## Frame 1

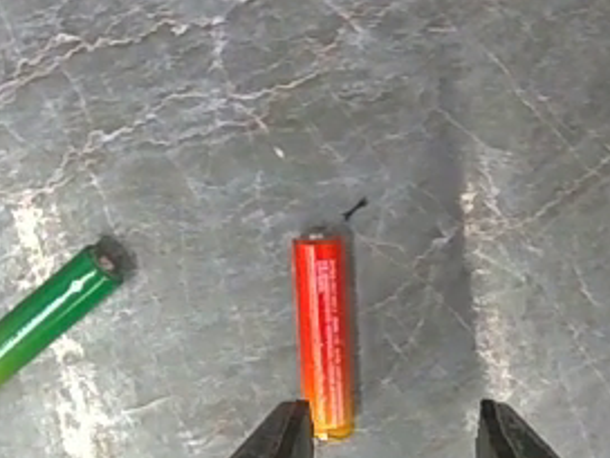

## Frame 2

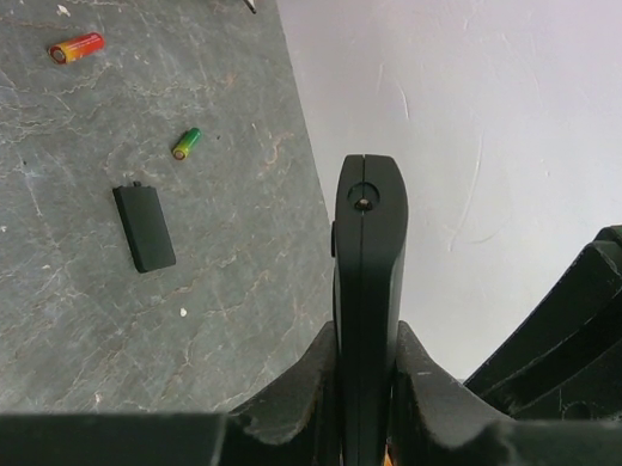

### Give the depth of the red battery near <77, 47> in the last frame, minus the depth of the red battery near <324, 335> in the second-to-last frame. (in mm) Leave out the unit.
96

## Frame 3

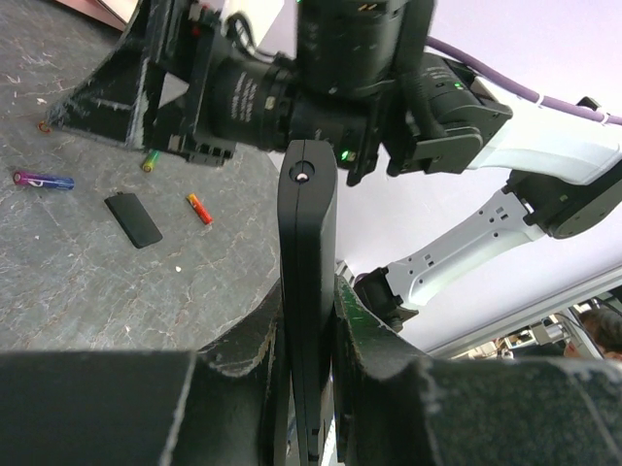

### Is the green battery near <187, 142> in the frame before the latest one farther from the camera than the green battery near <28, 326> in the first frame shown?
yes

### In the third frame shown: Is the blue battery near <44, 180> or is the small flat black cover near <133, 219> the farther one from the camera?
small flat black cover

